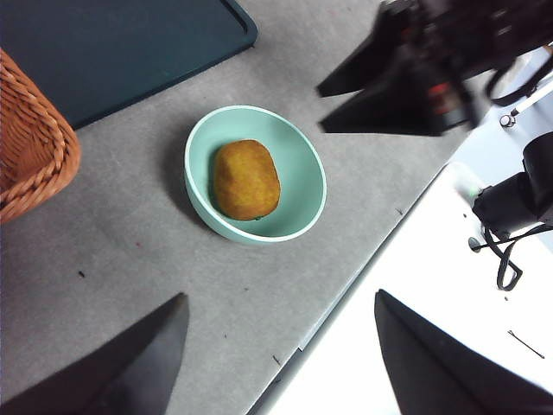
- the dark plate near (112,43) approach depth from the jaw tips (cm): 28
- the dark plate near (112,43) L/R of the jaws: left
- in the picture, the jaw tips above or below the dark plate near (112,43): below
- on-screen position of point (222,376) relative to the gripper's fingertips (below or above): below
